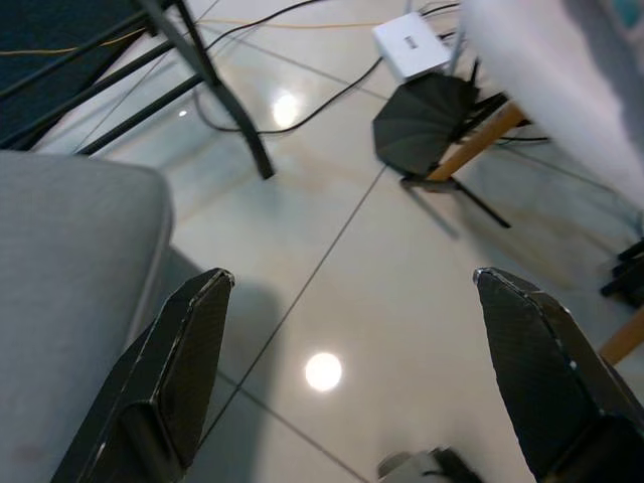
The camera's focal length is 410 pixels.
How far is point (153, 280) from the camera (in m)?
0.311
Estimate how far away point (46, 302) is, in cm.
28.5
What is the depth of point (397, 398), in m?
0.570
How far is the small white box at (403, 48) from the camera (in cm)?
79.1
